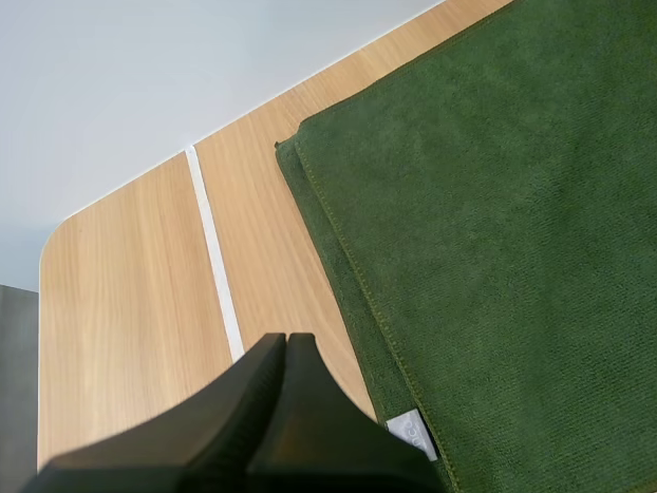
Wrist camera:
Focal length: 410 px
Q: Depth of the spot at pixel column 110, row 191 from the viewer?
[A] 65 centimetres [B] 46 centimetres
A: [B]
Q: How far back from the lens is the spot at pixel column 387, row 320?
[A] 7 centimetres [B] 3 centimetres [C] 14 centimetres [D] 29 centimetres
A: [D]
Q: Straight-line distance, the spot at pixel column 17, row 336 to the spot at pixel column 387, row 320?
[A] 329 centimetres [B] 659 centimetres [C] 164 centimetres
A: [C]
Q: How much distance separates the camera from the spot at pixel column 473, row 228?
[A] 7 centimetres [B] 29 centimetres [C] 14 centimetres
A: [B]
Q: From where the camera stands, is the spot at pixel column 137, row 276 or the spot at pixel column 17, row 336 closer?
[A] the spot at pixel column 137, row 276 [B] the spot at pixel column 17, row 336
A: [A]
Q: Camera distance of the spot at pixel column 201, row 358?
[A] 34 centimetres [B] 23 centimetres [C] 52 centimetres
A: [A]
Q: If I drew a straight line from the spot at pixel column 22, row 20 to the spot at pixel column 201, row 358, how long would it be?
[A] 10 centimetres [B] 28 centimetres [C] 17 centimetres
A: [B]
